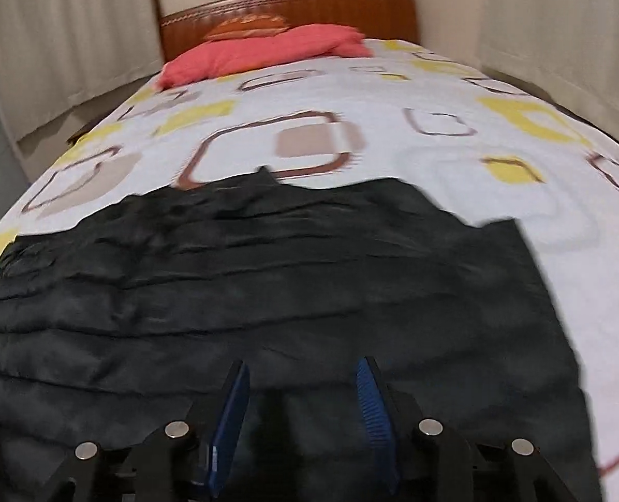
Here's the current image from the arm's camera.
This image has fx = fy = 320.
Can you tell how far the spot at (185, 142) is from the camera? Measure in centimeters. No need to be exact.
Answer:
50
Can you tell how far the spot at (423, 112) is from the camera? Measure in centimeters. No need to be exact.
Answer:
50
Can you tell how far the spot at (225, 153) is from the camera? Measure in centimeters. No need to be exact.
Answer:
43
Can you tell how far the spot at (386, 45) is from the camera? Measure in centimeters. No need to be exact.
Answer:
126
Can you tell how far the spot at (246, 58) is from the camera? Measure in centimeters. No need to be exact.
Answer:
107
